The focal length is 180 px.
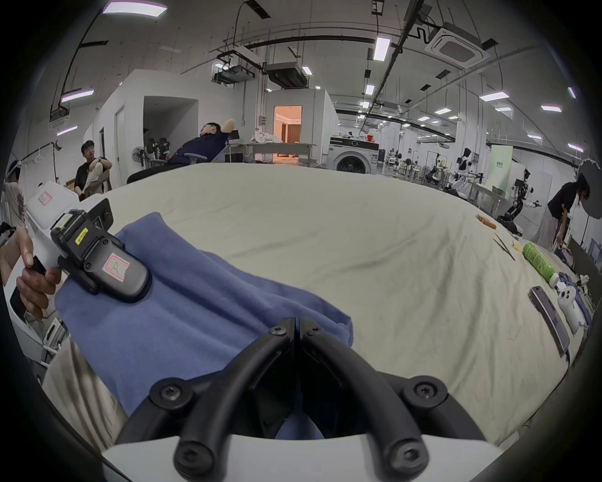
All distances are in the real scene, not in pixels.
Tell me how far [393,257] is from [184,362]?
0.850 ft

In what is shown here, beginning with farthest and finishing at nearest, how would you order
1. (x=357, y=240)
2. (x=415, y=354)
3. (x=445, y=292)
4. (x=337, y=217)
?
(x=337, y=217) > (x=357, y=240) > (x=445, y=292) > (x=415, y=354)

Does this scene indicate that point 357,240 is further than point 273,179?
No

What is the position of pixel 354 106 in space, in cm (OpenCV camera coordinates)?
(243.8, -611.9, 638.9)

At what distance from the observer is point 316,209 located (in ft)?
1.205

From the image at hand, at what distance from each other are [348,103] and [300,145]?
23.388ft

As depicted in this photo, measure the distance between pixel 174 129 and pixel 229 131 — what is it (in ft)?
17.227

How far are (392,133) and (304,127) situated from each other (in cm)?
389.4

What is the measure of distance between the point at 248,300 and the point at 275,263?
0.309 feet

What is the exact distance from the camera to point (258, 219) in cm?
31.2

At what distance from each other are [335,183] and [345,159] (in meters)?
1.626

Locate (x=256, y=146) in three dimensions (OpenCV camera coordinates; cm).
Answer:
(-57.7, -121.1, 202.6)

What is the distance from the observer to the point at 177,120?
4.105 metres

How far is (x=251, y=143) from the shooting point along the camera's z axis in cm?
199.0

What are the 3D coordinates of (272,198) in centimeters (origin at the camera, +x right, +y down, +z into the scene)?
(-6.9, -10.2, 41.7)

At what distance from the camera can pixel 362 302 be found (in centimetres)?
16.3

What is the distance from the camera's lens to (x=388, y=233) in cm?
29.1

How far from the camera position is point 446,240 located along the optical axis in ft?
0.918

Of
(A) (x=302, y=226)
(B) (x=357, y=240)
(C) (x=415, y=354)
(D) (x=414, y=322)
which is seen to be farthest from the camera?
(A) (x=302, y=226)

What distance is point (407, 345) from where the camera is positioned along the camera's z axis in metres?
0.118

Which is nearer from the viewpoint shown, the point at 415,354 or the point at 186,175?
the point at 415,354

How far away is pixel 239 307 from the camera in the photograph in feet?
0.376

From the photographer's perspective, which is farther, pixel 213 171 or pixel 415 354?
pixel 213 171
